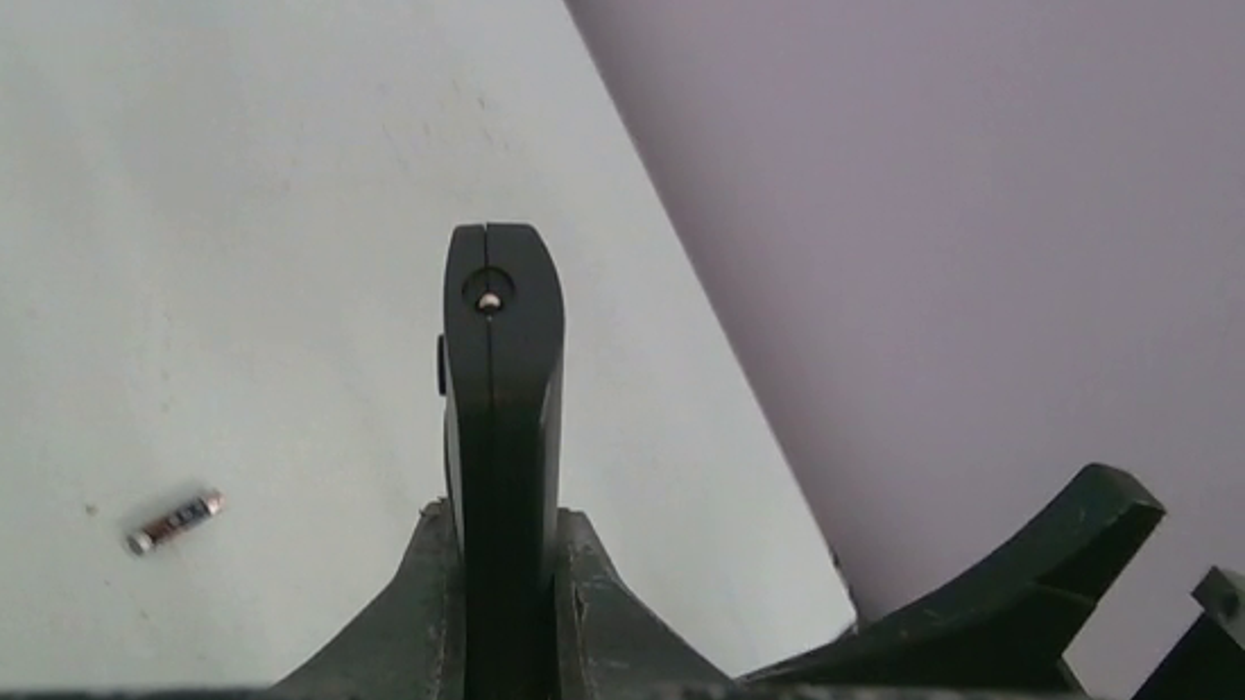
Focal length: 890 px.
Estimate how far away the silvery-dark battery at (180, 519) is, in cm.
35.8
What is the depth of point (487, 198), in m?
0.599
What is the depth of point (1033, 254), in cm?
63.5
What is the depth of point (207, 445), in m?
0.396
